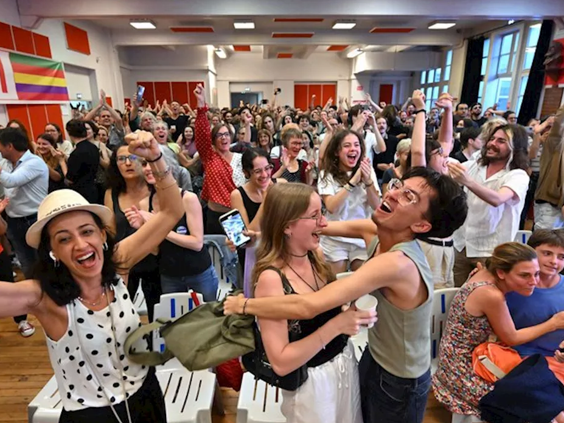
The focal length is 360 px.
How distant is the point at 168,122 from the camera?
7364 millimetres

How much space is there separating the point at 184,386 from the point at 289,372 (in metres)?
1.07

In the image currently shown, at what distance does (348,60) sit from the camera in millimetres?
18154

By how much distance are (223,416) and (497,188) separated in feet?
7.78

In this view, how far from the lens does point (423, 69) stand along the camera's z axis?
1505 centimetres

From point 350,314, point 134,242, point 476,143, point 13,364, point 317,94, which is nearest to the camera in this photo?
point 350,314

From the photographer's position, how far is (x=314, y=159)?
199 inches

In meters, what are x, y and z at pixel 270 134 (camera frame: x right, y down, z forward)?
(-0.19, -1.25, 5.81)

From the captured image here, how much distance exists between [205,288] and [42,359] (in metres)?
1.59

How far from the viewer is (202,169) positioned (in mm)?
4619

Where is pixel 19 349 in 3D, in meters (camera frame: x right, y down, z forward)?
(-2.17, 1.14, 2.98)

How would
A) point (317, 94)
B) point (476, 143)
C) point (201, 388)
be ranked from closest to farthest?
point (201, 388)
point (476, 143)
point (317, 94)

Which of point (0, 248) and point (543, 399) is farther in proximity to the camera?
point (0, 248)

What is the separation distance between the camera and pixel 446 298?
2279 millimetres

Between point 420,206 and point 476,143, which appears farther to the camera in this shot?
point 476,143

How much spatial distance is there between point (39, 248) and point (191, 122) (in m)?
6.11

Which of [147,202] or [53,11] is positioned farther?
[53,11]

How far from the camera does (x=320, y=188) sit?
9.12ft

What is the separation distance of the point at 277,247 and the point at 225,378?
125 centimetres

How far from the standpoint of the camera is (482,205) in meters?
2.53

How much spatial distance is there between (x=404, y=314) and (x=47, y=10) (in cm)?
885

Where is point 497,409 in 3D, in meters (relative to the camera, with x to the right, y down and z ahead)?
(1.01, 0.93, 1.72)

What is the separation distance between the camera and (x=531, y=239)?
2.12 m
